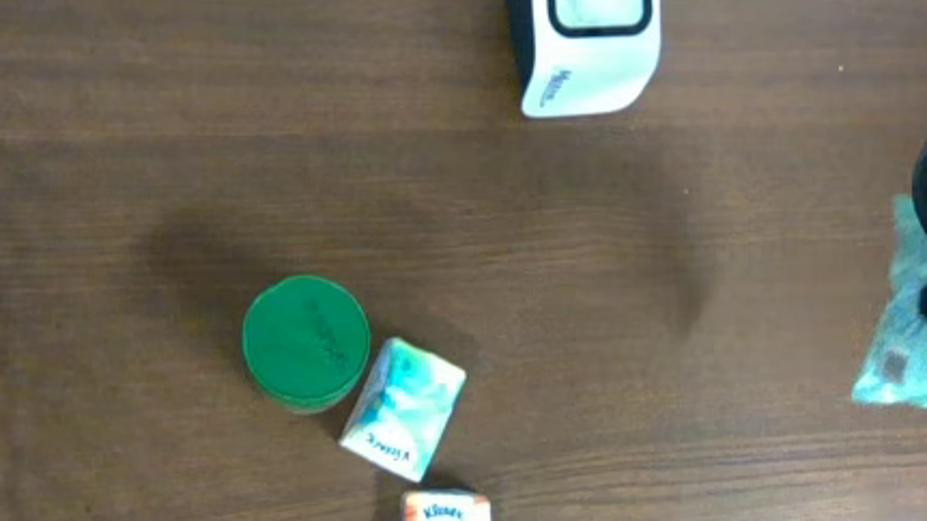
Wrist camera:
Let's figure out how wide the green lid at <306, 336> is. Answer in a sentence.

It's about 2.5 in across.

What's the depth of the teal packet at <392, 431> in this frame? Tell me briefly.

Around 16.3 in.

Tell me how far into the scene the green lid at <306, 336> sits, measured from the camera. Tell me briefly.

About 14.3 in from the camera.

